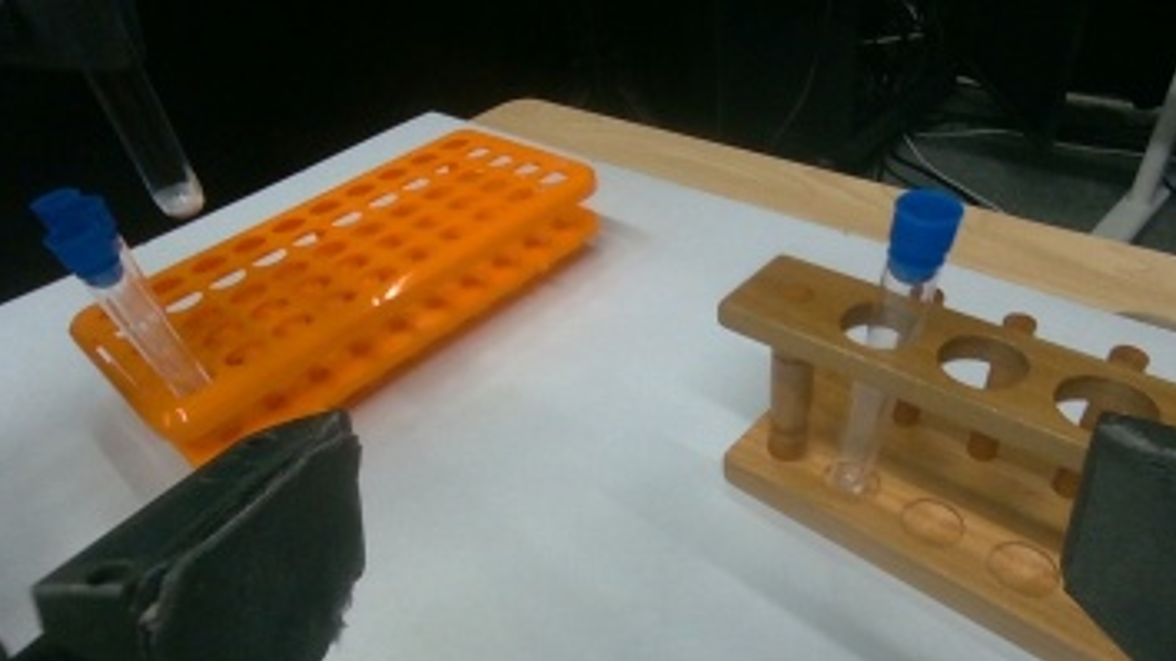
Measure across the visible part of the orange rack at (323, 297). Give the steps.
Real size ≈ 23.8 cm
Edges: (127, 397), (591, 174)
Size in the image = sqrt((591 - 127)^2 + (397 - 174)^2) = 515 px
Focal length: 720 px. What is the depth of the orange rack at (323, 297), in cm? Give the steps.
Depth = focal length * real size / size in the image = 720 * 23.8 / 515 = 33.3 cm
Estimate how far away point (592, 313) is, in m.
0.373
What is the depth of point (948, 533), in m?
0.235
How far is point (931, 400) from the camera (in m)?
0.189
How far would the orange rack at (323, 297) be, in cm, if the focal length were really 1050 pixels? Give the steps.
Depth = focal length * real size / size in the image = 1050 * 23.8 / 515 = 48.5 cm
